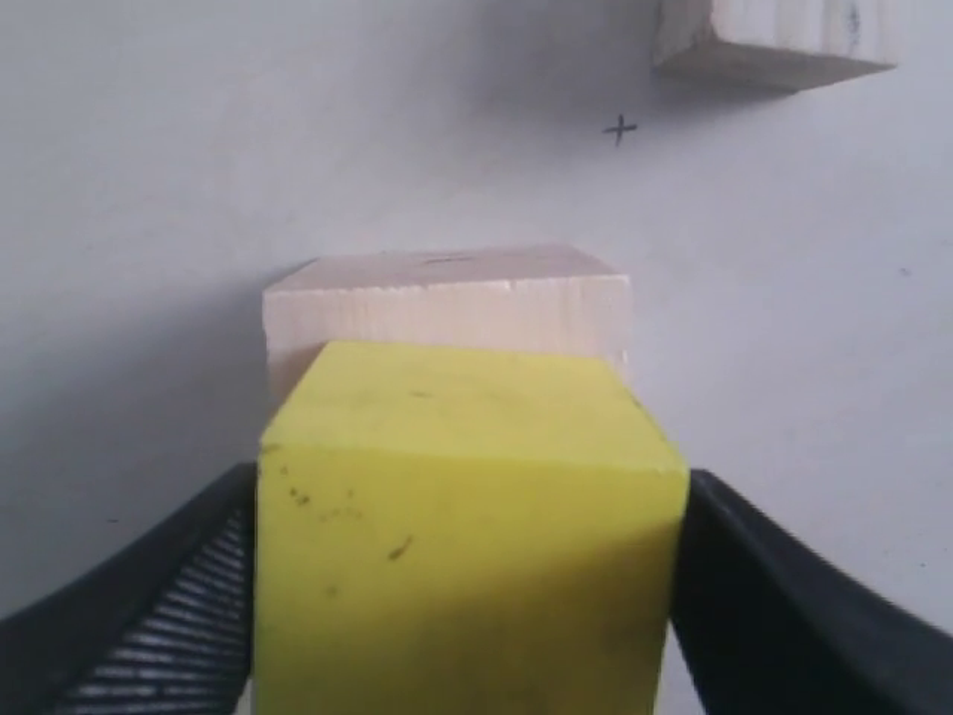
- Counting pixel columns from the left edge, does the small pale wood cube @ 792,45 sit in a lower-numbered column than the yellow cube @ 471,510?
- no
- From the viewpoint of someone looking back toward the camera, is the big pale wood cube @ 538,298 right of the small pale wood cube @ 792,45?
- yes
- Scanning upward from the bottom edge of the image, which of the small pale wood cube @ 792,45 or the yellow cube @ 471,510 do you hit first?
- the yellow cube
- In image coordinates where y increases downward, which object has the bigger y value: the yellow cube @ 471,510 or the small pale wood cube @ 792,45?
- the yellow cube
